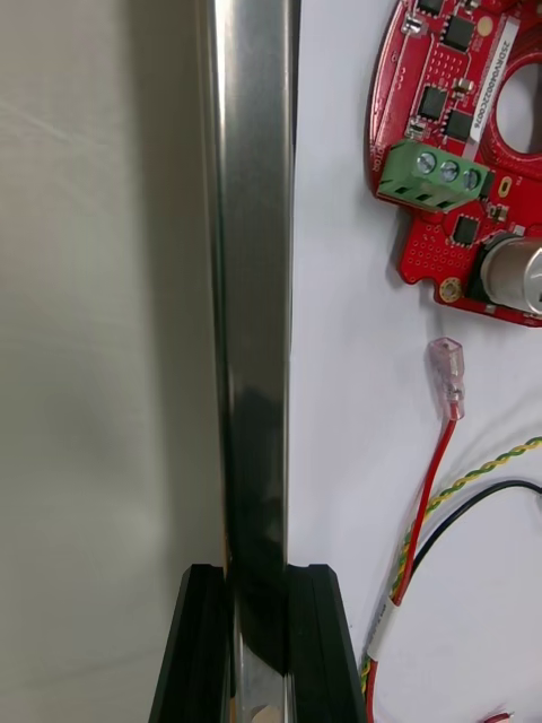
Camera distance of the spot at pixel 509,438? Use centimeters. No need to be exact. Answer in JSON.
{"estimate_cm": 17}
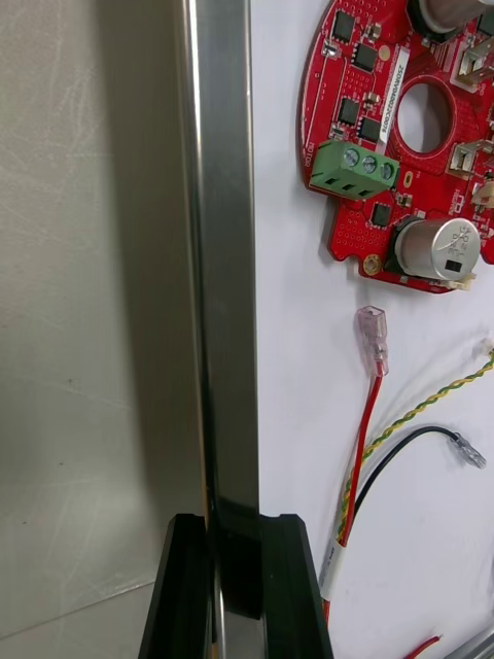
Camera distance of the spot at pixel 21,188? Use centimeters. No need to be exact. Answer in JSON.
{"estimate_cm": 8}
